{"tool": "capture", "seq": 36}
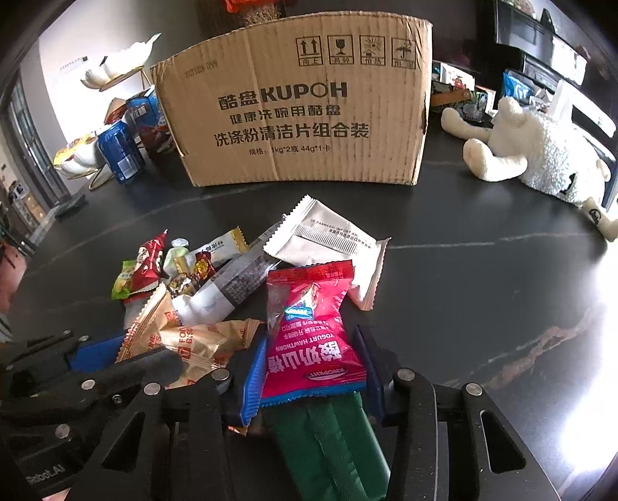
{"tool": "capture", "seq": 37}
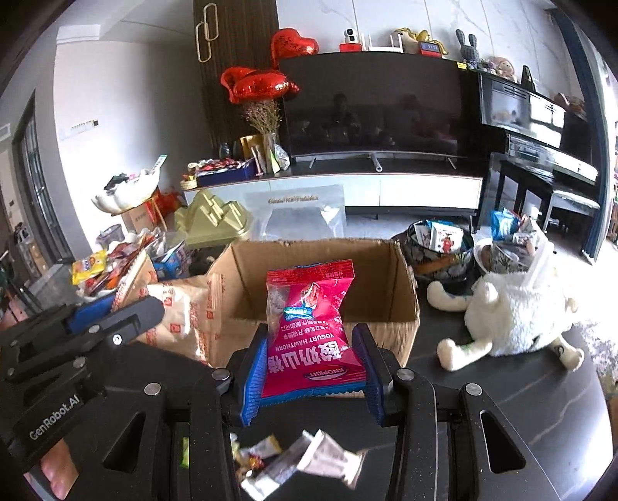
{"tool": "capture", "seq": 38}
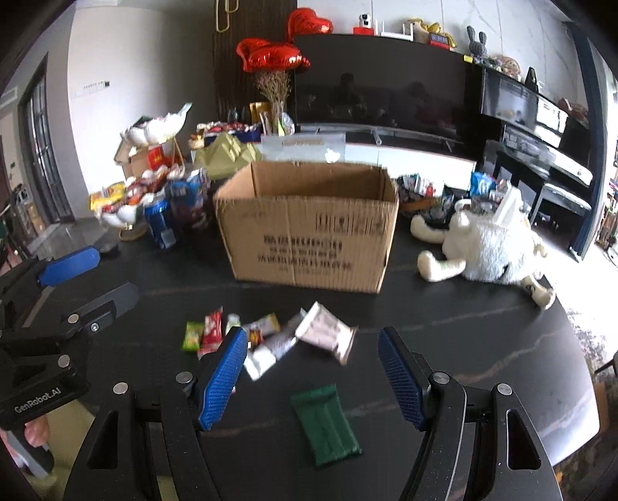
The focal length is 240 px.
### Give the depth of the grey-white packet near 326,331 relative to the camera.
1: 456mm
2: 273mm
2: 273mm

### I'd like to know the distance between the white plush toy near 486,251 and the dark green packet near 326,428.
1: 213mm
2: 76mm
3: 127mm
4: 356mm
4: 356mm

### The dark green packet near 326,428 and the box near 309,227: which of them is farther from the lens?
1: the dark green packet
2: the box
2: the box

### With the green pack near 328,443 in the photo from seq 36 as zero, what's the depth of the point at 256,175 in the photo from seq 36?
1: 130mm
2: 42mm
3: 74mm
1: 130mm

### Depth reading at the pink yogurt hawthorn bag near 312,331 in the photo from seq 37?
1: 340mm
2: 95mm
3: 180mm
2: 95mm

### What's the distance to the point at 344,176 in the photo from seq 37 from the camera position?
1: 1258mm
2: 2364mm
1: 1258mm

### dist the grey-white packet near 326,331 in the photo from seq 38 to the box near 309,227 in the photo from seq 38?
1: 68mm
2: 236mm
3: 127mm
3: 127mm

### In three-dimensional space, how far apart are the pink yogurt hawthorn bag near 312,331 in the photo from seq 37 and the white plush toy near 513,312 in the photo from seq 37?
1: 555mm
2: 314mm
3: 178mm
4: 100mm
2: 314mm

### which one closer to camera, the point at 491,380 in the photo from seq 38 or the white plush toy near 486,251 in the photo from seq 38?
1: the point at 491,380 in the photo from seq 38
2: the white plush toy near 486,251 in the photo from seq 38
1: the point at 491,380 in the photo from seq 38

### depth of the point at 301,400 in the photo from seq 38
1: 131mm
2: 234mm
2: 234mm

